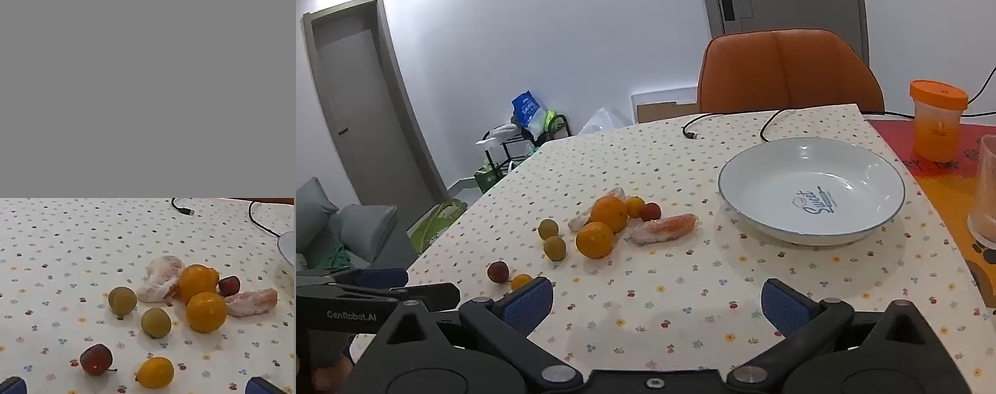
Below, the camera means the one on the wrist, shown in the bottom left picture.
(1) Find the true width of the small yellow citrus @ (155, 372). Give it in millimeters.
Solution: 29
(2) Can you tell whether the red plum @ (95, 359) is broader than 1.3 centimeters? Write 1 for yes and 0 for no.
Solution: 1
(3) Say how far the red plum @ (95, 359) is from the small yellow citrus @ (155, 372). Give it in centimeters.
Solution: 4.6
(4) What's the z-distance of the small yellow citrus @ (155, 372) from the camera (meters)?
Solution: 0.247
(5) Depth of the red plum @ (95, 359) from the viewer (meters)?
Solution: 0.248
